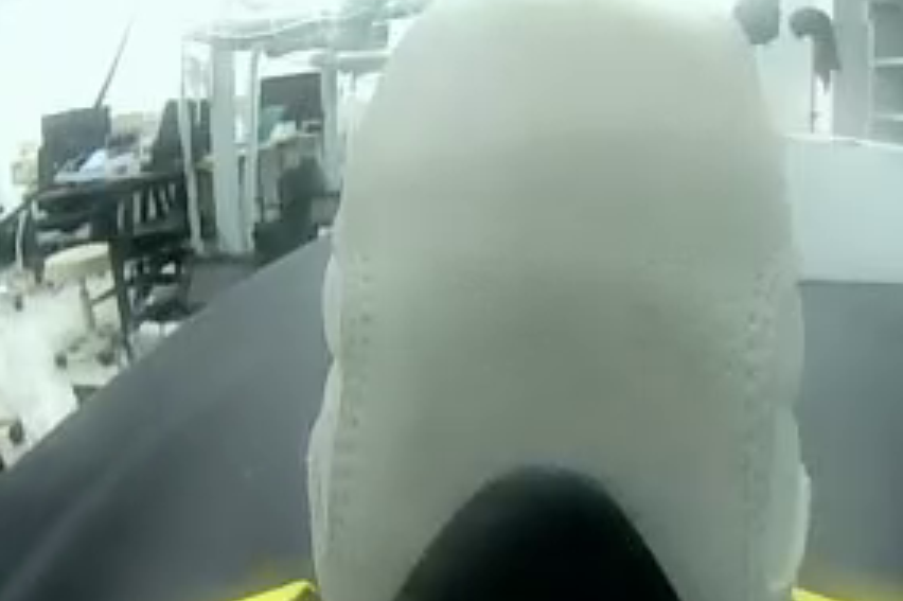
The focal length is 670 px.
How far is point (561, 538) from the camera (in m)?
0.070
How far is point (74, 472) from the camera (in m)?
0.190
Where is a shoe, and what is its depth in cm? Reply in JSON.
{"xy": [561, 290], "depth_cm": 7.3}
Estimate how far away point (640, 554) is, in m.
0.070
